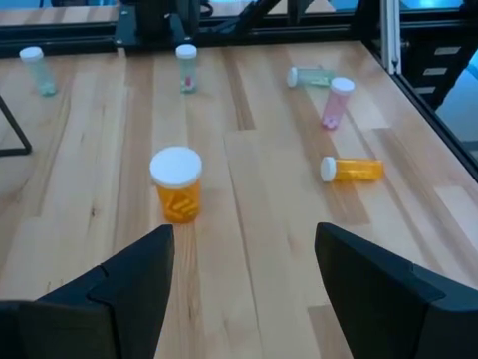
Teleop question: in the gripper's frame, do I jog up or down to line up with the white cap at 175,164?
down
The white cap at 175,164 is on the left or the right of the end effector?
left
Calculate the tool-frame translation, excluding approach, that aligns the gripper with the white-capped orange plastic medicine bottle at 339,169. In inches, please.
4.8 right; 2.0 down
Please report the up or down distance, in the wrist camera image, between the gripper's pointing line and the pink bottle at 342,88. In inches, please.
1.2 up
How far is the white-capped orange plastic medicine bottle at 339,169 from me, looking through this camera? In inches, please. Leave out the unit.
13.8
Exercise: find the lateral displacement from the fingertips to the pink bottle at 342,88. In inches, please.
5.3 right
